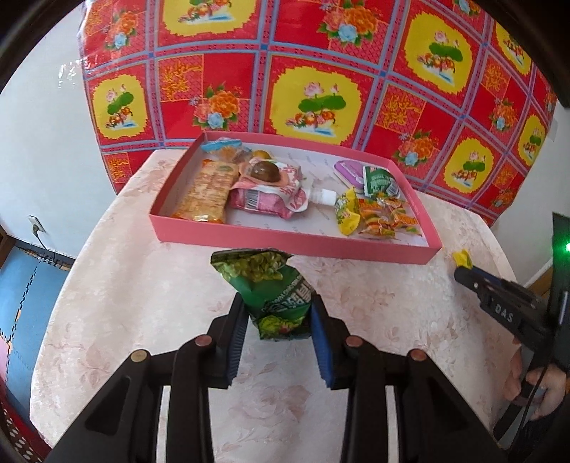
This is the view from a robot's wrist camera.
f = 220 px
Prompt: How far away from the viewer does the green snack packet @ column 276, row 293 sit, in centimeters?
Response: 10.3 cm

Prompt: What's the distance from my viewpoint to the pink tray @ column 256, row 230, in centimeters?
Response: 16.1 cm

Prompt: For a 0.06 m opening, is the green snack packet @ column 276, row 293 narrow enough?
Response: Yes

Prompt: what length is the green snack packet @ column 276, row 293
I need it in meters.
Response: 0.056 m

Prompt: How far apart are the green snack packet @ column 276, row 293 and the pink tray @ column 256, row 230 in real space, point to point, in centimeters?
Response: 6.9 cm

